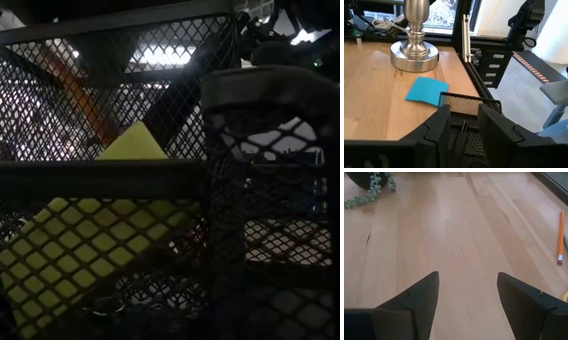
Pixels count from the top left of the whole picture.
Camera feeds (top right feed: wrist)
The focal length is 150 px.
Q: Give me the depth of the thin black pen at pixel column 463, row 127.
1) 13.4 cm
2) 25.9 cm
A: 2
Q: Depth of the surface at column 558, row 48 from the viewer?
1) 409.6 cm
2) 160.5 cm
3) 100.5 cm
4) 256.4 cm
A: 4
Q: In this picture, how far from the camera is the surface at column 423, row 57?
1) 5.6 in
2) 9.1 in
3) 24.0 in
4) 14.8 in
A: 4
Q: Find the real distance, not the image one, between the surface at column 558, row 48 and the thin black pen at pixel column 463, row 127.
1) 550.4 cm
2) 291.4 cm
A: 2
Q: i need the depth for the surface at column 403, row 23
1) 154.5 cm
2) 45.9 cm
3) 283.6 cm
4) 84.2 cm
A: 2
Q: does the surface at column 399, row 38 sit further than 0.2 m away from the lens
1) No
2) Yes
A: 2
